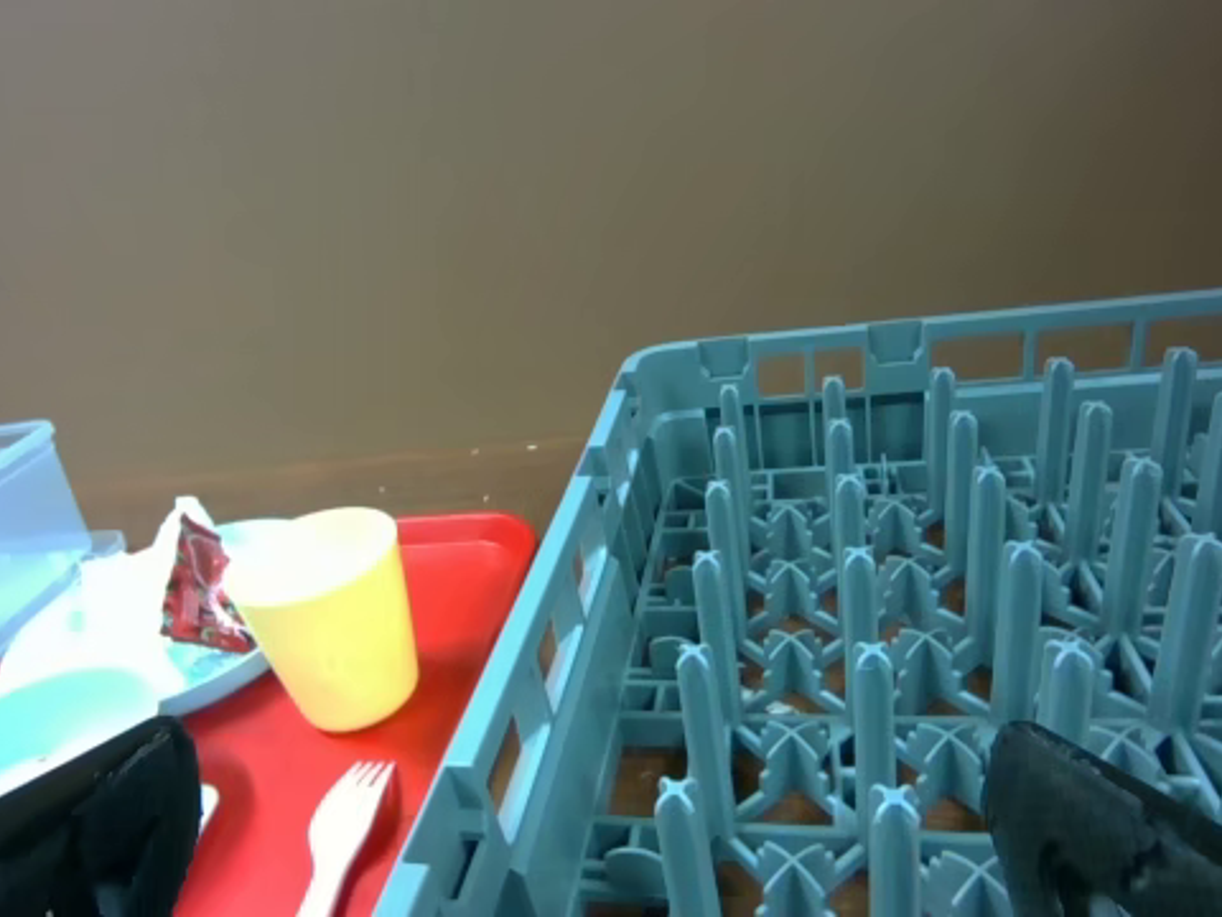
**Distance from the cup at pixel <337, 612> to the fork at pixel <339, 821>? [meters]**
0.081

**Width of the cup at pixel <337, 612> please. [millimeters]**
68

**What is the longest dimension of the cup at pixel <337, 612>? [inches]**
4.0

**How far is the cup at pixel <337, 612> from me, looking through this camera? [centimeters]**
34.3

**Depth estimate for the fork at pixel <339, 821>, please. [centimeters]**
32.1

